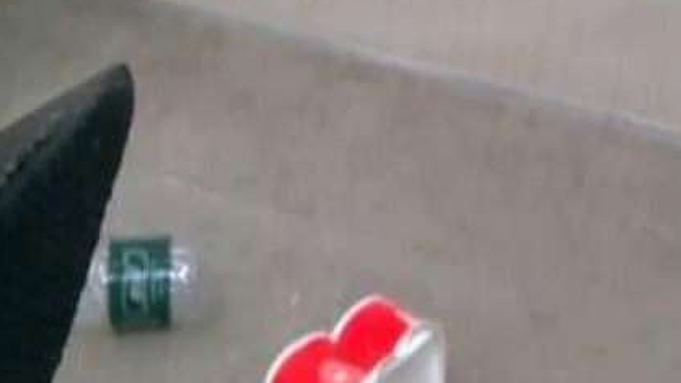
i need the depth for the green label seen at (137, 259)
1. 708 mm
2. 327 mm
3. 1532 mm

1. 708 mm

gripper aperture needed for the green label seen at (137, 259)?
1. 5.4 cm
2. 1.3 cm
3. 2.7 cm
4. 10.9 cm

1. 5.4 cm

